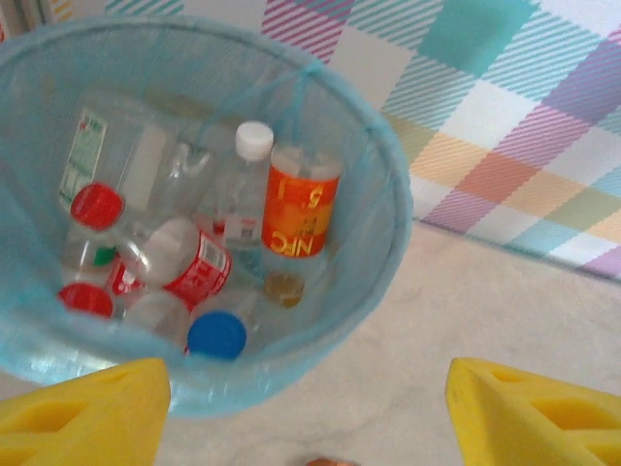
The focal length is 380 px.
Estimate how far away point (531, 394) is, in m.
0.070
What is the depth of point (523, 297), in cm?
64.4
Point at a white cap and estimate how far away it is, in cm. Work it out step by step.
Location: (253, 136)
Edge pixels: (254, 121), (254, 160)
Size in pixels = 160 - 121 = 39 px
True size: about 3.4 cm
Depth = focal length * true size / size in pixels = 380 * 3.4 / 39 = 33.1 cm
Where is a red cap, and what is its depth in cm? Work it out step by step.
Location: (98, 206)
Edge pixels: (87, 226), (107, 186)
Size in pixels = sqrt((107 - 87)^2 + (226 - 186)^2) = 45 px
True size: about 3.0 cm
Depth = focal length * true size / size in pixels = 380 * 3.0 / 45 = 25.3 cm
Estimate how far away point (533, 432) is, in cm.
6.0
